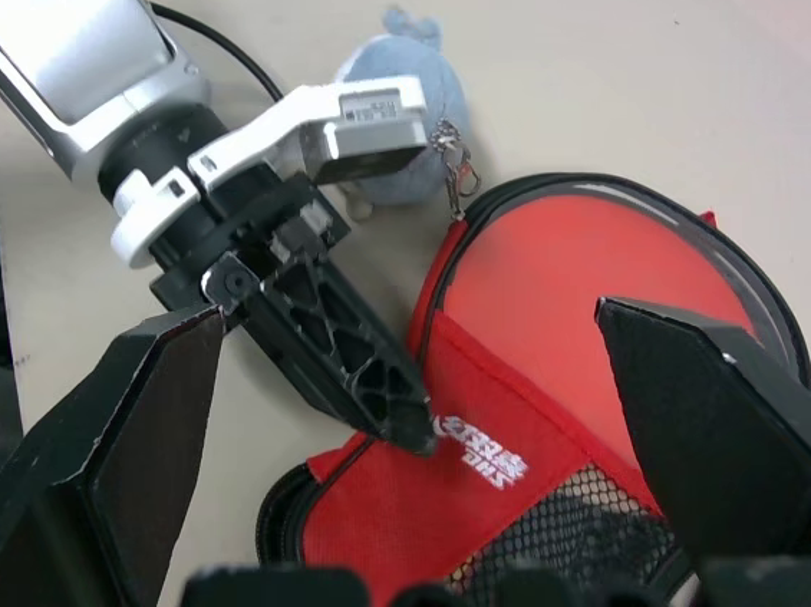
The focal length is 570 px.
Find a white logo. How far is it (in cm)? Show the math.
Position in the image: (474, 448)
Edges: (468, 465), (488, 435)
Span in pixels = sqrt((488 - 468)^2 + (465 - 435)^2) = 36 px
Physical span ≈ 1.3 cm
Distance from the camera = focal length * physical span / span in pixels = 570 * 1.3 / 36 = 20.6 cm
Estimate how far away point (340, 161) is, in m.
0.187
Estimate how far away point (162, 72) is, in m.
0.180
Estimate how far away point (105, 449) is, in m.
0.061
